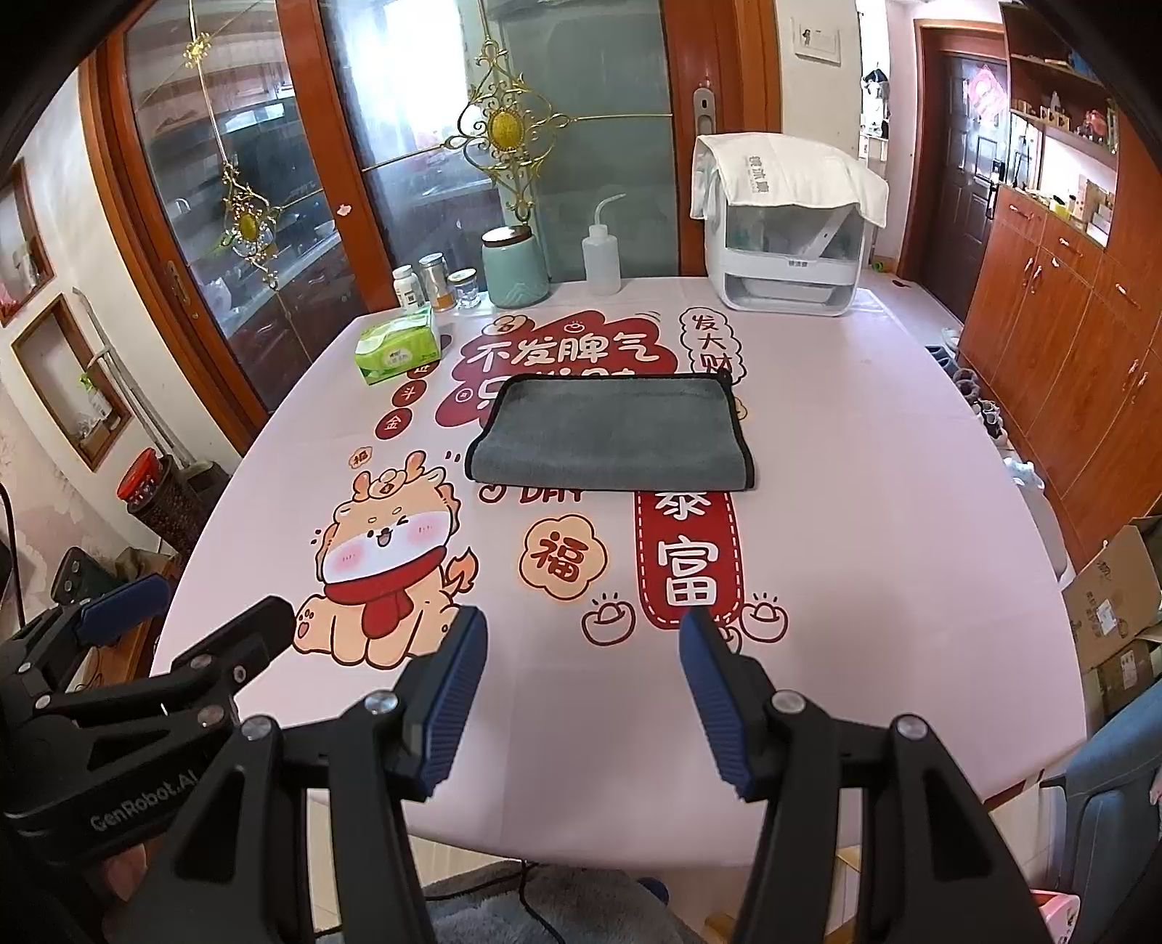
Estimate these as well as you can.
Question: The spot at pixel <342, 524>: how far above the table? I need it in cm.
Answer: approximately 0.0 centimetres

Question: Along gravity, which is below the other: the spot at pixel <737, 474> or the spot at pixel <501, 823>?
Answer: the spot at pixel <501, 823>

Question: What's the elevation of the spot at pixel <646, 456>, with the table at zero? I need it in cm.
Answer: approximately 1.8 centimetres

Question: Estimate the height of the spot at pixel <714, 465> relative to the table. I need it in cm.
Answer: approximately 2.4 centimetres

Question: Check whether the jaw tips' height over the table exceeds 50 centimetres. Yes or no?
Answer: no

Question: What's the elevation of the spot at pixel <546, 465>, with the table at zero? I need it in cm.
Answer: approximately 2.4 centimetres

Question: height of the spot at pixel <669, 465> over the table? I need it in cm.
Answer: approximately 2.0 centimetres

